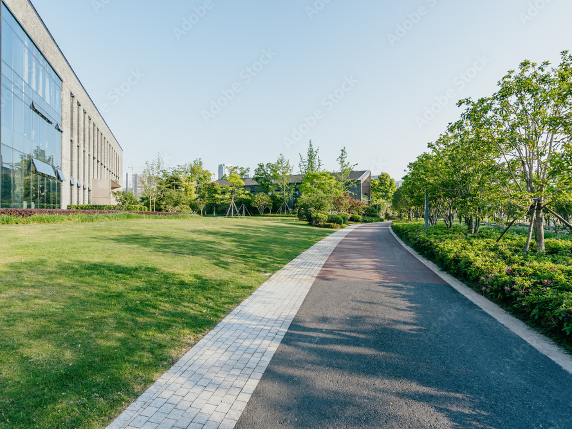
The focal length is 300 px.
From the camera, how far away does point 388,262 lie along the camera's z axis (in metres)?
11.2

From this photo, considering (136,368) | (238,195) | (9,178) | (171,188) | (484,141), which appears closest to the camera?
(136,368)

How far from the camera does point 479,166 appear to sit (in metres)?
11.5

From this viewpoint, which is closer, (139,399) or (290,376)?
(139,399)

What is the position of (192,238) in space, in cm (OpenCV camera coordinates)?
(-431, 112, 1338)

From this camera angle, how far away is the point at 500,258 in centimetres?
834

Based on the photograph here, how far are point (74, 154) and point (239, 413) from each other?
34176 millimetres

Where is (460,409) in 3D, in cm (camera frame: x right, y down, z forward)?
(172, 193, 299)

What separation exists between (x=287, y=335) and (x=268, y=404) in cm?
172

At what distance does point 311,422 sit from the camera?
108 inches

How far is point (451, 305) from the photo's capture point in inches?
244

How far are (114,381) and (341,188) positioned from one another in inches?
2064

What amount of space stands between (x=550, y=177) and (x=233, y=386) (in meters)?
9.86

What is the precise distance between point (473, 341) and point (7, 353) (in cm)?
623

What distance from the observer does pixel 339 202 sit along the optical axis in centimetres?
4286

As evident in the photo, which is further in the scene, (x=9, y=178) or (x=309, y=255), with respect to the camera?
(x=9, y=178)

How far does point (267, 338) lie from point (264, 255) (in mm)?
7091

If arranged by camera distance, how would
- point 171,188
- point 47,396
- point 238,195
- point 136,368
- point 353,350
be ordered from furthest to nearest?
point 238,195, point 171,188, point 353,350, point 136,368, point 47,396

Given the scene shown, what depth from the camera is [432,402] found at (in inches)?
121

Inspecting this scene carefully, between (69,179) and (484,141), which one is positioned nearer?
(484,141)

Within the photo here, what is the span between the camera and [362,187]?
226ft

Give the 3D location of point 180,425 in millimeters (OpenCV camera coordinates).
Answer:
(-947, 1889, 2612)

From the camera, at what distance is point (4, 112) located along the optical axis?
16.4 m
